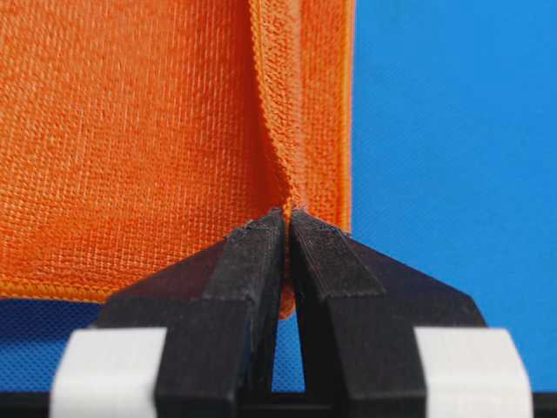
Please tell me the depth of the point at (190, 124) as seen from the camera. Tell me briefly. 18.1 centimetres.
Please compare the point at (401, 168) and the point at (190, 367) and say which is nearer to the camera. Tell me briefly. The point at (190, 367) is closest.
The point at (264, 73) further away than the point at (179, 328)? (Y/N) Y.
Ranking the point at (48, 354) and the point at (261, 246) by distance from the camera, which comes out farther? Tell me briefly. Farther: the point at (48, 354)
